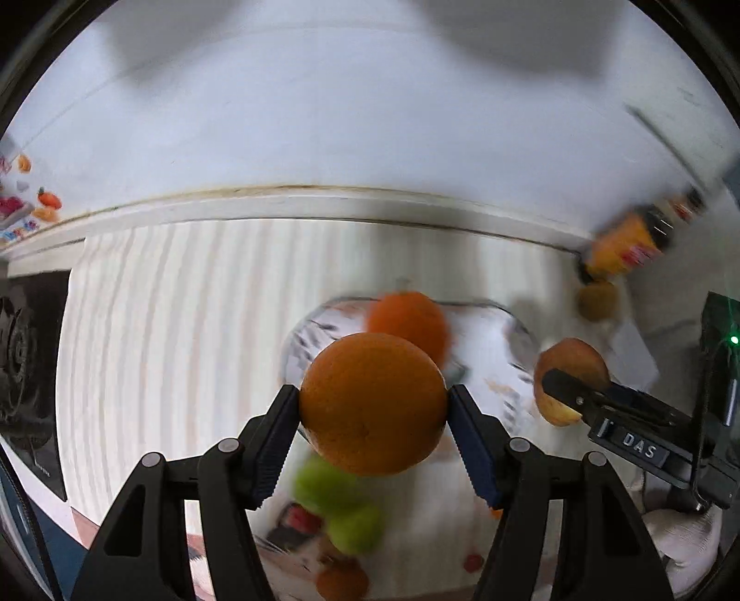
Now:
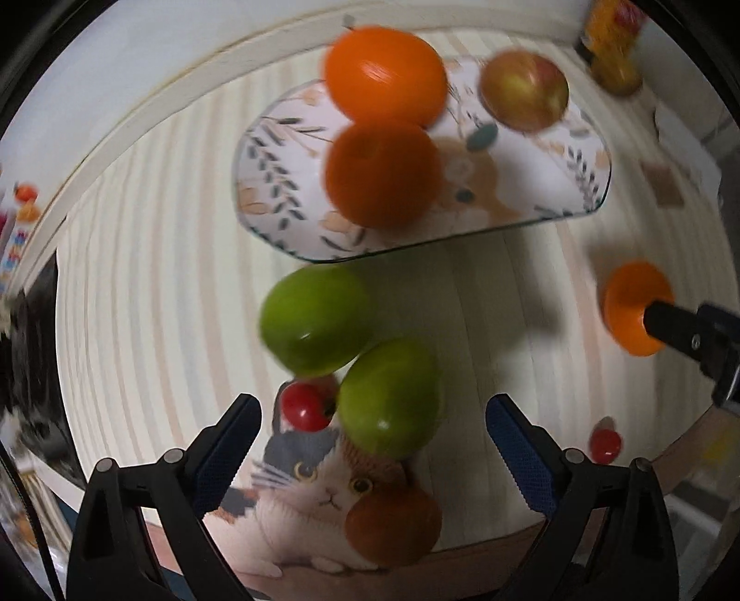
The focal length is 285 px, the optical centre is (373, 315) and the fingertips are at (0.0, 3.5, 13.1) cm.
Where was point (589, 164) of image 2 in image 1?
[521, 406]
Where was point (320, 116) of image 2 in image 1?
[351, 327]
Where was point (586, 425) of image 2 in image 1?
[462, 554]
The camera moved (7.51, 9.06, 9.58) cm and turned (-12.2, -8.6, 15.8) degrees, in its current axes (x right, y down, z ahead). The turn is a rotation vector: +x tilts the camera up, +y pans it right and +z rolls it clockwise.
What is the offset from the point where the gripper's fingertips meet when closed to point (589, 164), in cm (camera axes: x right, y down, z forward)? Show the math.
Same point in image 1: (521, 406)
Lens distortion: too large to triangulate
Estimated depth ≈ 14.3 cm
Right of the camera ≈ 16.0 cm
Down from the camera ≈ -11.2 cm
From the fingertips = (right, down, depth) − fingertips = (16.0, -11.2, 14.3) − (0.0, 3.5, 13.1) = (16.0, -14.7, 1.2) cm
Between the fingers? no
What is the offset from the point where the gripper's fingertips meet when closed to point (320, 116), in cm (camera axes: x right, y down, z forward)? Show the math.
Same point in image 1: (351, 327)
Lens distortion: too large to triangulate
Estimated depth ≈ 17.9 cm
Right of the camera ≈ -4.2 cm
Down from the camera ≈ -15.5 cm
From the fingertips = (right, down, depth) − fingertips = (-4.2, -15.5, 17.9) − (0.0, 3.5, 13.1) = (-4.2, -19.0, 4.8) cm
Between the fingers? no
